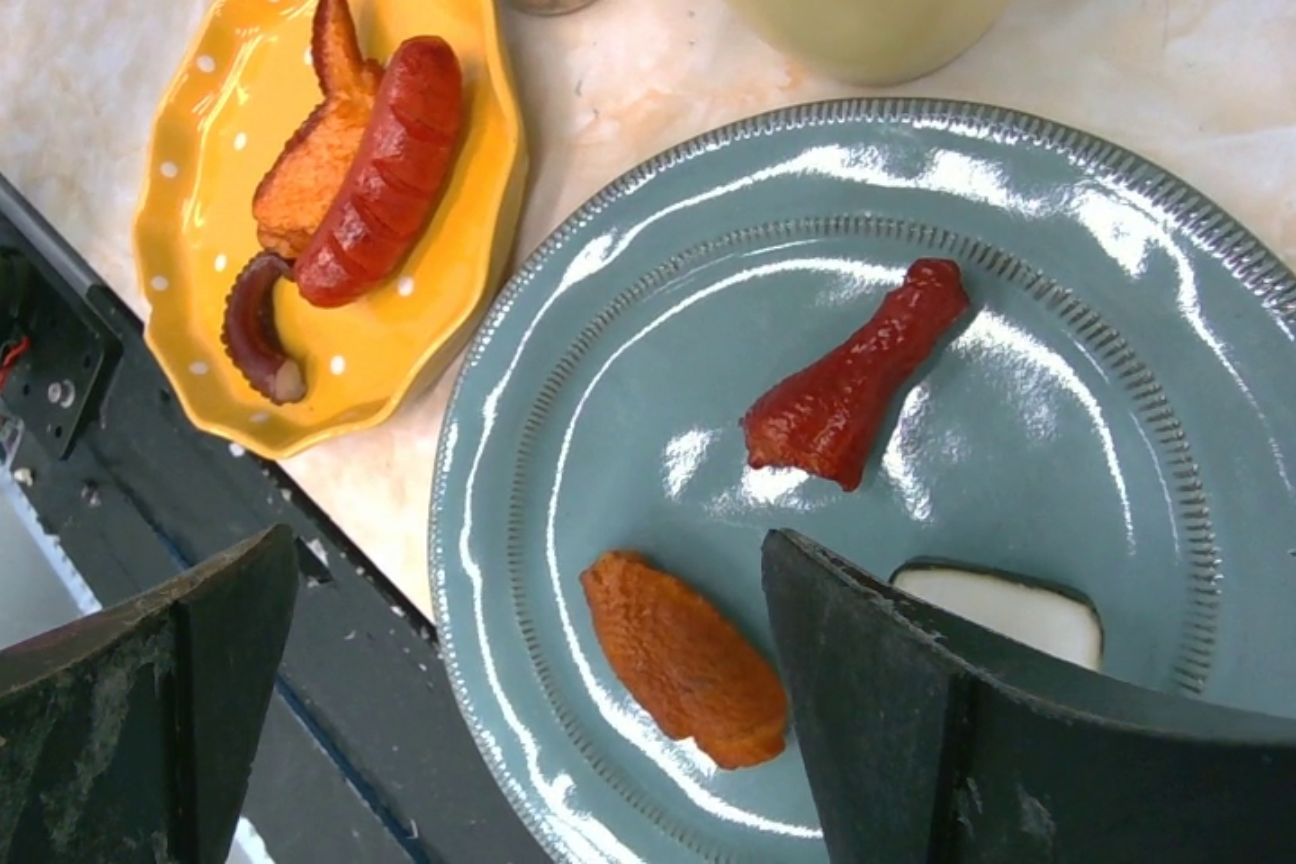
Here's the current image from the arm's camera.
1. Does the red sausage at pixel (369,229) appear somewhere other than right of the photo's centre?
yes
2. Scanning the photo from its right edge to its left, does the centre come after or before the red sausage at pixel (369,229)?
before
